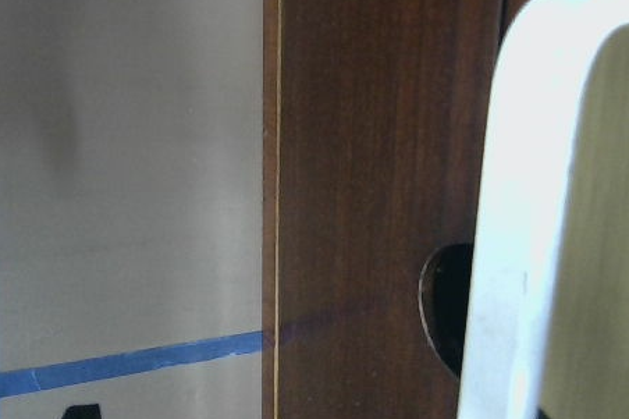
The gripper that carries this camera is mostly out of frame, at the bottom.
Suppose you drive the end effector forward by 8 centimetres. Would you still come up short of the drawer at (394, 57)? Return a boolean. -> false
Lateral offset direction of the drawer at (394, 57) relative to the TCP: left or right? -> right
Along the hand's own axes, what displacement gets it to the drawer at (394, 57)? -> 3.1 centimetres right, then 9.0 centimetres up, then 3.7 centimetres forward
